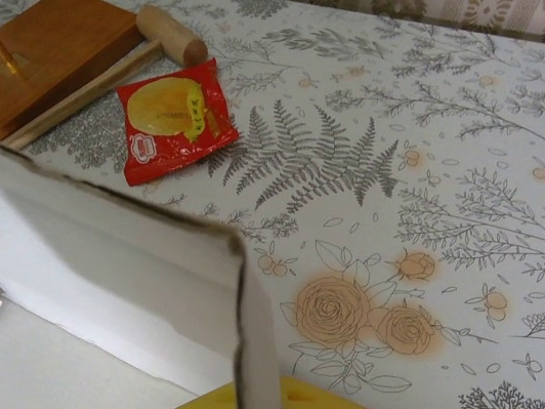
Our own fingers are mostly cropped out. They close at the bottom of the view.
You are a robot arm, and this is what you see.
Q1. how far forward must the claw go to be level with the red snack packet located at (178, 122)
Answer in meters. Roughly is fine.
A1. 0.23 m.

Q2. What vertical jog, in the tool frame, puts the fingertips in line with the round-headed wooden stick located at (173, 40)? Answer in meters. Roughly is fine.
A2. 0.09 m up.

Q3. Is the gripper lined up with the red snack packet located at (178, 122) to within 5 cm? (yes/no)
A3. No.

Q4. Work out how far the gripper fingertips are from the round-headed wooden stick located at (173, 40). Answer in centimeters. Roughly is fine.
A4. 32 cm.

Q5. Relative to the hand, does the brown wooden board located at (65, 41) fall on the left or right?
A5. Left.

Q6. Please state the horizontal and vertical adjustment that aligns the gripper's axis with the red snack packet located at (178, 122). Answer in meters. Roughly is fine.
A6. 0.06 m left, then 0.03 m up.

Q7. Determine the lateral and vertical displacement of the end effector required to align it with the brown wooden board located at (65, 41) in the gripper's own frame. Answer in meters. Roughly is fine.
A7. 0.17 m left, then 0.09 m up.

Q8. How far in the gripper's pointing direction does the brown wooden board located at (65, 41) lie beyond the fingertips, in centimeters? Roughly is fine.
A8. 33 cm.

